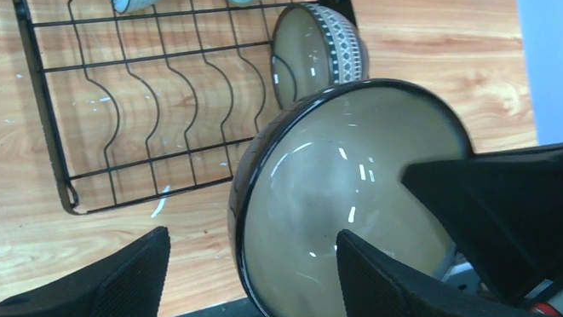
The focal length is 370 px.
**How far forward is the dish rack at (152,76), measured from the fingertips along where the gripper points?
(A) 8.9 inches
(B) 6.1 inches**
A

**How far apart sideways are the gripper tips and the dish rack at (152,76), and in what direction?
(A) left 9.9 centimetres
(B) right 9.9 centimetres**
A

